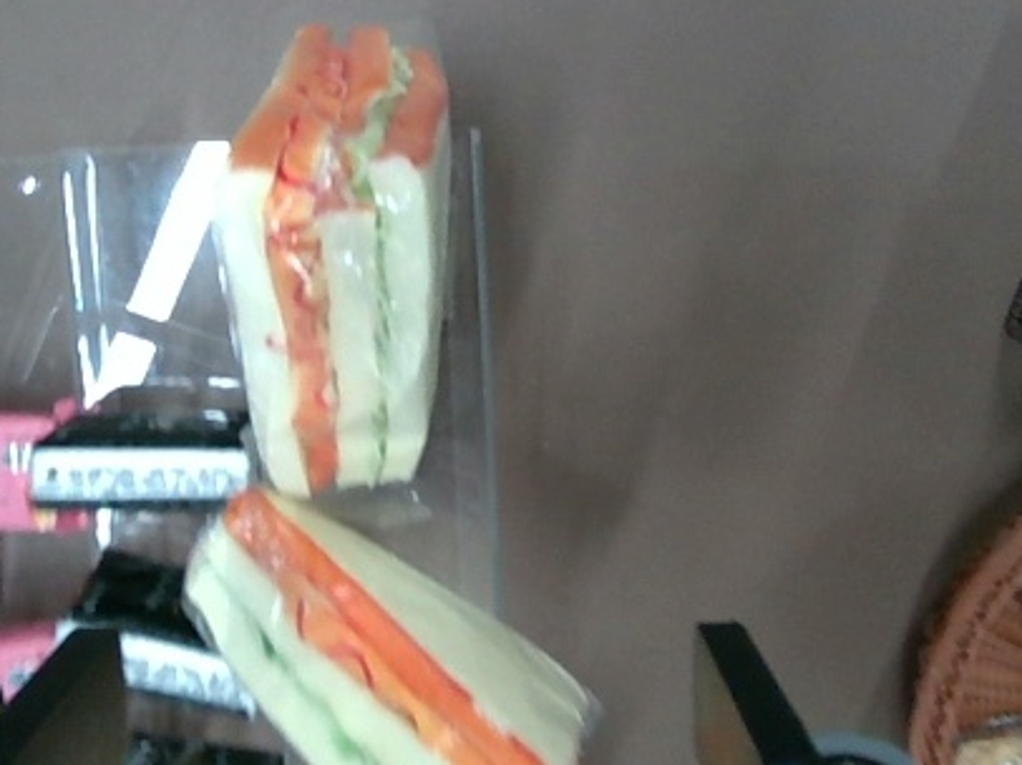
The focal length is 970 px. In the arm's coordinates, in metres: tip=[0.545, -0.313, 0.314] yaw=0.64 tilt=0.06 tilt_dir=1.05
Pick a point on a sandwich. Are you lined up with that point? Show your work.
Sandwich: pixel (436, 725)
Spot straight below the gripper: (425, 425)
Gap right in the picture ≈ 0.001 m
Gap up in the picture ≈ -0.072 m
Picture right, in the arm's axes = (cos(yaw), sin(yaw)) = (cos(0.64), sin(0.64)) = (0.802, 0.597)
Picture up, in the arm's axes = (-sin(yaw), cos(yaw)) = (-0.597, 0.802)
Move = gap right × picture right + gap up × picture up = 0.001 × (0.802, 0.597) + (-0.072) × (-0.597, 0.802) = (0.044, -0.057) m
Target = tip + move = (0.545, -0.313) + (0.044, -0.057) = (0.589, -0.370) m
Length of the move = √(0.044² + (-0.057)²) = 0.072 m
Lined up (within 0.02 m)? 0.072 ≥ 0.02, so no
